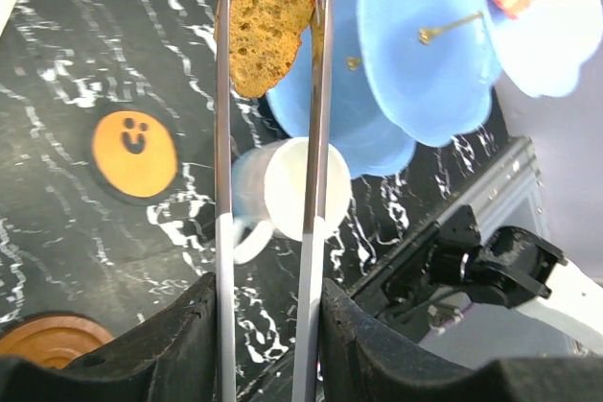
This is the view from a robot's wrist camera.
Operator: If the image were flipped top to bottom before planning, on which side, left or right, would the orange smiley coaster @ column 133, row 153 appear?
Robot: left
Operator: Where would the orange smiley coaster @ column 133, row 153 land, bottom or top, once the image is given a quarter-turn clockwise?
Robot: top
Operator: Which side, right or left, should the arm veer to avoid clipping the brown saucer @ column 52, row 340?
Robot: right
